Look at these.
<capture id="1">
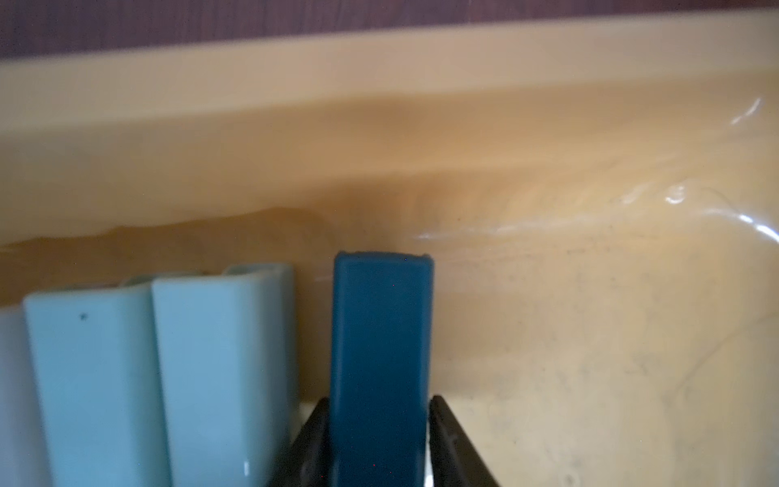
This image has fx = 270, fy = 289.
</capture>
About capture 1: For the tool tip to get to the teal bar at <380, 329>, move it 0.1 centimetres left, 3.3 centimetres up and 0.3 centimetres back.
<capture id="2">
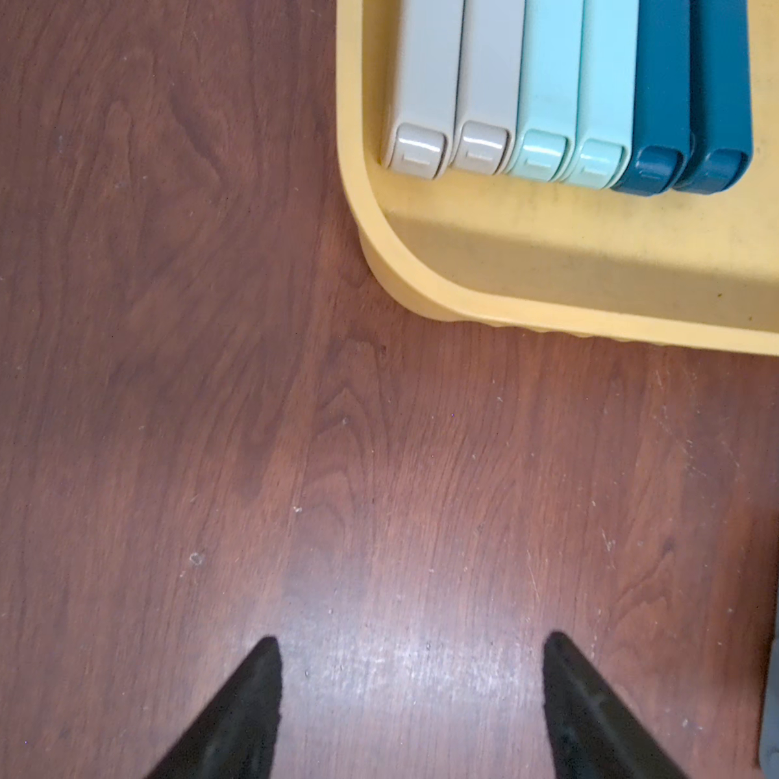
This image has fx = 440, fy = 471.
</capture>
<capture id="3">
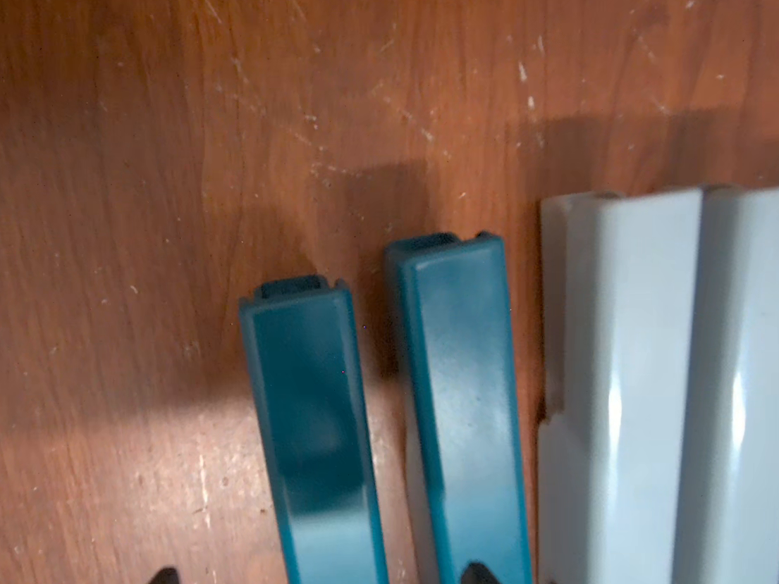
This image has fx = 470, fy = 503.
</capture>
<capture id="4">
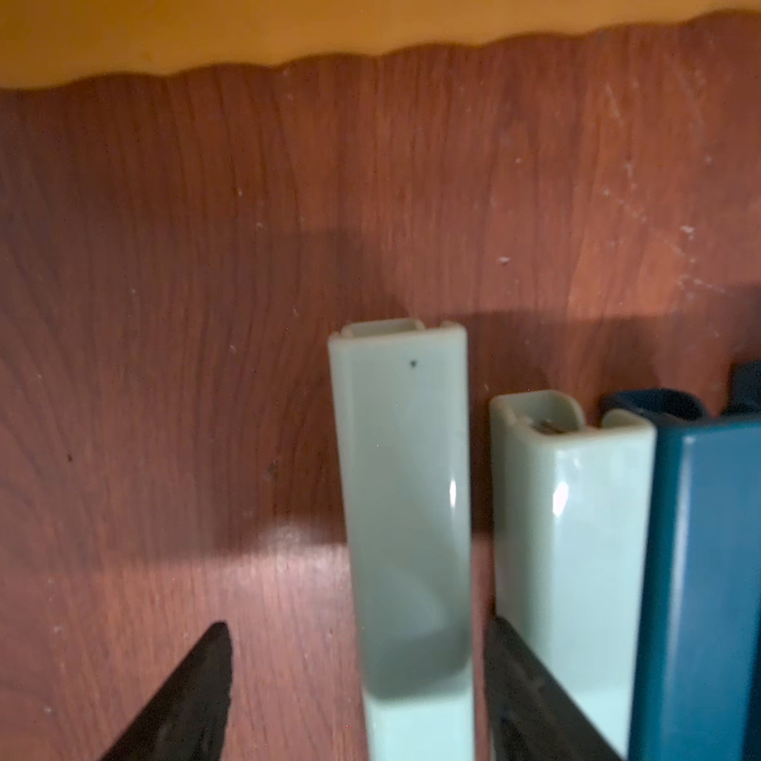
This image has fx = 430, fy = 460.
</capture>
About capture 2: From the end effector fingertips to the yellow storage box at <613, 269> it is 20.5 centimetres.
